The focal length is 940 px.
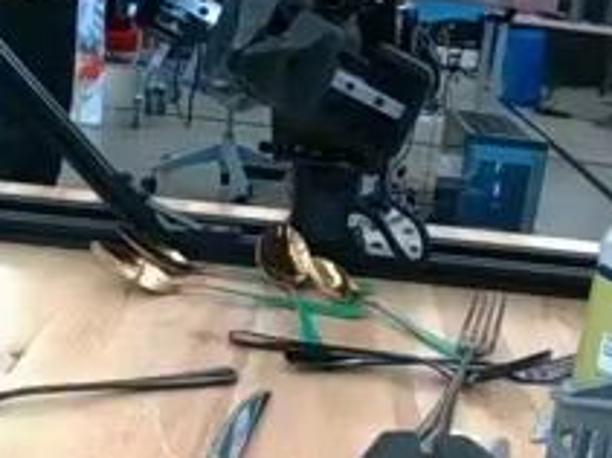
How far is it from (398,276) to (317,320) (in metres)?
0.12

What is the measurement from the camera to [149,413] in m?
0.51

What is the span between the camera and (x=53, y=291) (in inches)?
26.08

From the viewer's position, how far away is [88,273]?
2.322 feet

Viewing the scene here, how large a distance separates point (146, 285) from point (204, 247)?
91 mm

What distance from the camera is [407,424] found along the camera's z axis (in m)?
0.52

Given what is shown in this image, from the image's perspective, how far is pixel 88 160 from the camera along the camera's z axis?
74.3cm

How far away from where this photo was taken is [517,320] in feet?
2.28

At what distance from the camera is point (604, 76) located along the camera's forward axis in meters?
4.75

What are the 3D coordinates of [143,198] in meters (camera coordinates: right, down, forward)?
(-0.128, -0.023, 0.759)

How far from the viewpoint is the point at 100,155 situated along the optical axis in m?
0.75

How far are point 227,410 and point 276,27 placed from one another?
222 millimetres

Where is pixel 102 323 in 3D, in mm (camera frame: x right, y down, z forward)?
(-132, 62, 619)

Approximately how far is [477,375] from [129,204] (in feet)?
1.04

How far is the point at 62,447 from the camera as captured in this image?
1.519 feet

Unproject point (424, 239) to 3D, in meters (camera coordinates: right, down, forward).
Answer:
(0.098, 0.009, 0.772)
